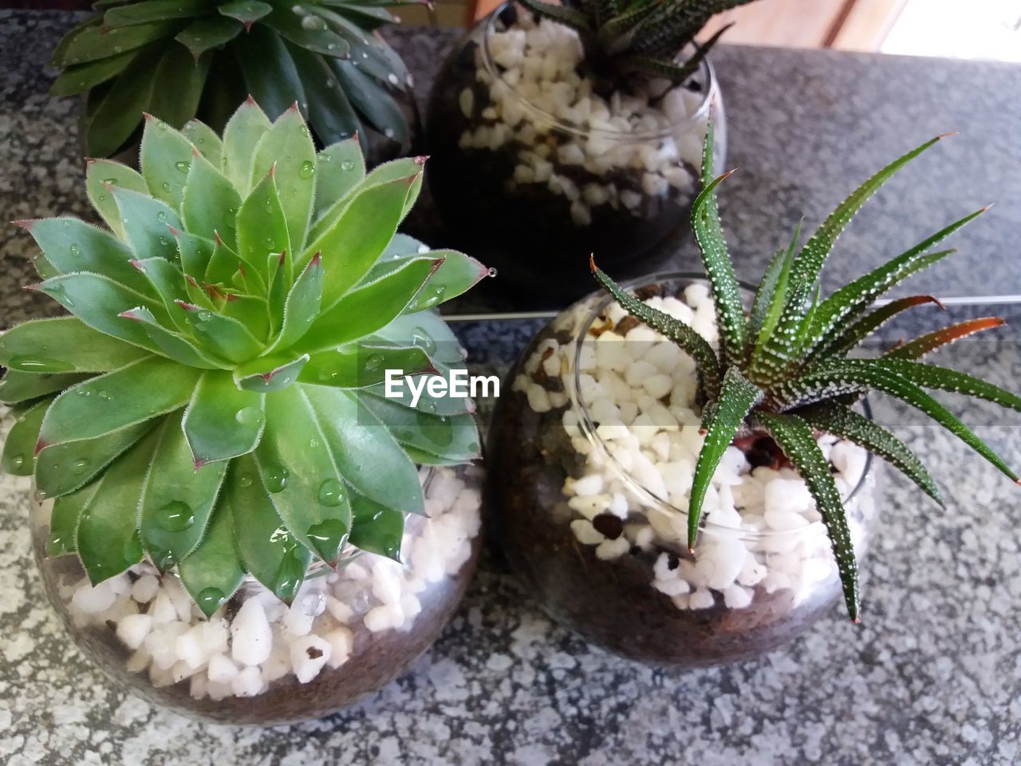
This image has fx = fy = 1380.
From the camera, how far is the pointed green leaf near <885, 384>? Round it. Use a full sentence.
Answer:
Relative to the camera, the pointed green leaf near <885, 384> sits at a depth of 14 in.
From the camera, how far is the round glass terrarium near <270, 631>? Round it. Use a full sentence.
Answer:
Relative to the camera, the round glass terrarium near <270, 631> sits at a depth of 14 in.
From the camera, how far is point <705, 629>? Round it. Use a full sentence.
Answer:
Relative to the camera, point <705, 629> sits at a depth of 15 in.
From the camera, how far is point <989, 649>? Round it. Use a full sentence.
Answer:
Relative to the camera, point <989, 649> sits at a depth of 18 in.
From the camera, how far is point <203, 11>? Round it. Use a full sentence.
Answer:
Relative to the camera, point <203, 11> sits at a depth of 16 in.
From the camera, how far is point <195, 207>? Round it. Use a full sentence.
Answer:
Relative to the camera, point <195, 207> sits at a depth of 13 in.
